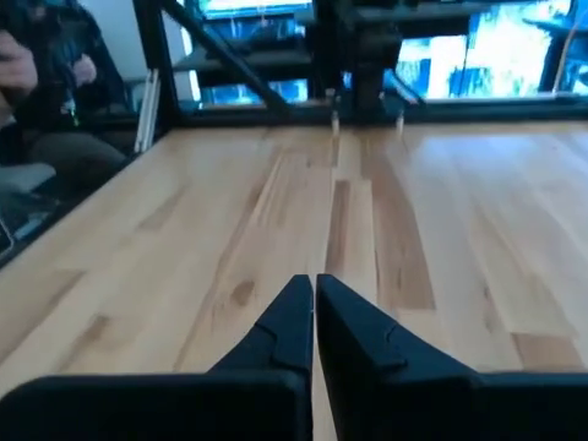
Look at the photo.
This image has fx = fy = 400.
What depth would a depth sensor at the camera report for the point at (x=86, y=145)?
0.787 m.
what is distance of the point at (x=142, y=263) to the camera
0.377 m.
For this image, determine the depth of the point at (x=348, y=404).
0.075 m.
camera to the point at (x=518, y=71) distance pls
2.976 m.
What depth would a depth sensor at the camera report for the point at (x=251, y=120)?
0.732 m.
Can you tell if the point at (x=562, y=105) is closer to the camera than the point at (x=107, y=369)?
No.
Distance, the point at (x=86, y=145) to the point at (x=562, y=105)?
0.877 m.
